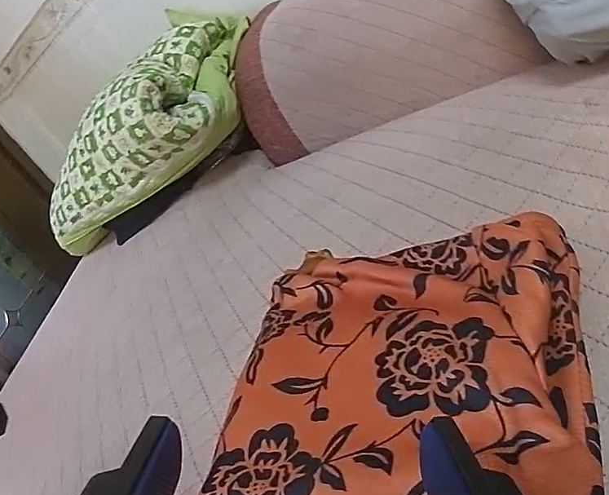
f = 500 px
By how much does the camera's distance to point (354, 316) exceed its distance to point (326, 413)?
I'd say 6.4 centimeters.

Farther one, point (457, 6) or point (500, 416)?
Point (457, 6) is further.

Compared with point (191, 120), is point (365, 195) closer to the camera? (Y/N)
Y

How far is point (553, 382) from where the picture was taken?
Depth: 23.4 centimeters.

